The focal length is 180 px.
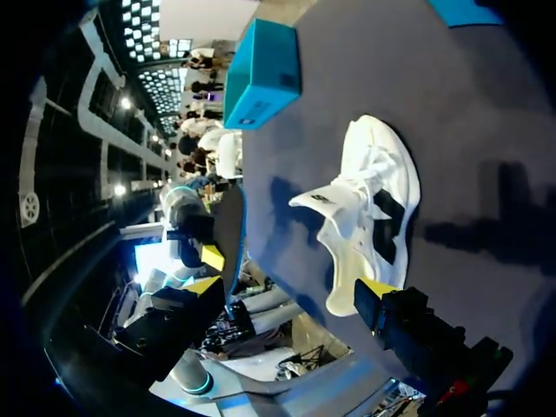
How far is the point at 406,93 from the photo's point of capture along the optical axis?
0.188 meters

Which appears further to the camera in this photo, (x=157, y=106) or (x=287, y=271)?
(x=157, y=106)

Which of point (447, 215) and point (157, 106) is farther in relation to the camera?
point (157, 106)

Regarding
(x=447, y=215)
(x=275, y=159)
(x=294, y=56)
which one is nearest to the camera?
(x=447, y=215)

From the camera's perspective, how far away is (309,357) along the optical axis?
5.994ft

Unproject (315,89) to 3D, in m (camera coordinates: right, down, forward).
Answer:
(0.062, -0.296, 0.362)

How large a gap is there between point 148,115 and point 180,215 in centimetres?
839.0

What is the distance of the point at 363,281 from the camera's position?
0.325 ft

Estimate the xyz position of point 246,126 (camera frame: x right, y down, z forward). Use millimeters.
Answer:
(-173, -345, 652)

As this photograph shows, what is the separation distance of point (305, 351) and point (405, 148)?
298.8cm

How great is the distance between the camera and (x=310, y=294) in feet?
1.611

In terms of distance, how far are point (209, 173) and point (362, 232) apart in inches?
134.54

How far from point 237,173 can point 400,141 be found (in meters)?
1.603

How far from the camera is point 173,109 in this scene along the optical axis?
18.090 feet

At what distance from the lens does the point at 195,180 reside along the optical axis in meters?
3.094

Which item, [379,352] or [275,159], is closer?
[379,352]

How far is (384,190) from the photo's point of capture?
205 mm

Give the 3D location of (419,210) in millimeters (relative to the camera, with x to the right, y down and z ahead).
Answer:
(183, -4, 213)

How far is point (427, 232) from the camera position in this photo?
0.668ft

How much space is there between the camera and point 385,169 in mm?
195

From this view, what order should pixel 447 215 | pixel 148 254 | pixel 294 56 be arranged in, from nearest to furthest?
1. pixel 447 215
2. pixel 294 56
3. pixel 148 254

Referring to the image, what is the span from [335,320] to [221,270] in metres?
0.327

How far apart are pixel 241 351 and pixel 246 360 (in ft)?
0.598
